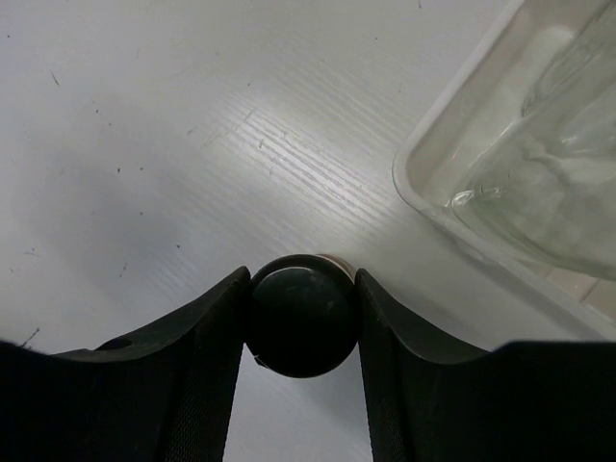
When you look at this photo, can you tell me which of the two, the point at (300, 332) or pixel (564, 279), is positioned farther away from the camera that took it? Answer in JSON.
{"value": "pixel (564, 279)"}
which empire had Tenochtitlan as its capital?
The Aztec Empire
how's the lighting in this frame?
It's fairly dim, with a soft glare on the pale surface and the gripper almost solid black.
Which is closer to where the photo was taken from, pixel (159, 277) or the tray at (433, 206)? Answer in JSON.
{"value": "tray at (433, 206)"}
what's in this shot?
A black two-fingered gripper is closed around a dark, round-topped object over a scuffed pale surface, with a white tray holding clear items at the upper right.
